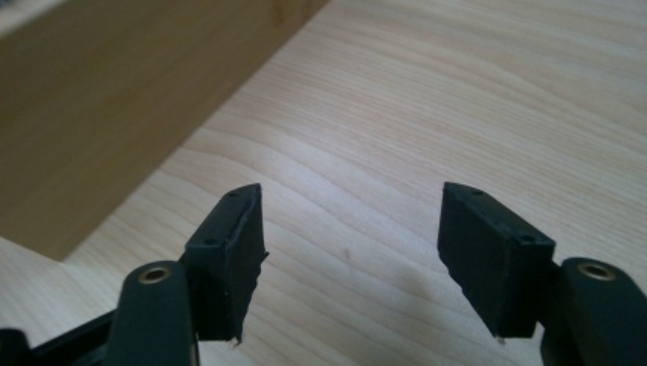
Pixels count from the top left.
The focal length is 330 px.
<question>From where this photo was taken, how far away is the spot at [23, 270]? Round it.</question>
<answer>0.13 meters.</answer>
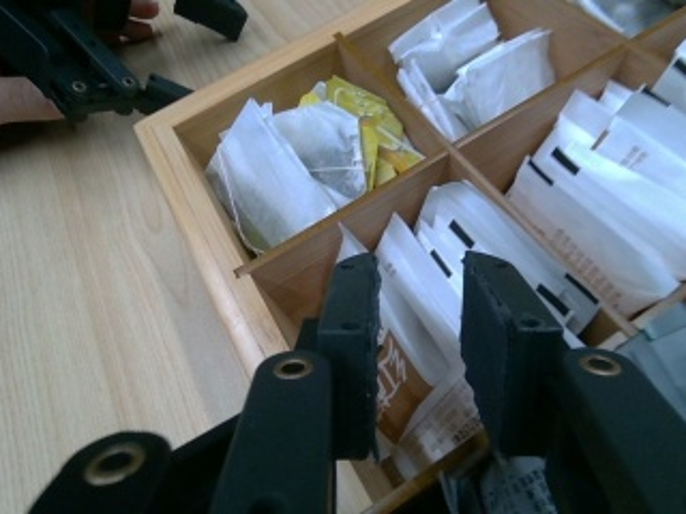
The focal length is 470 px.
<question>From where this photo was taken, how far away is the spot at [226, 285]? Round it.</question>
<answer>0.13 meters.</answer>
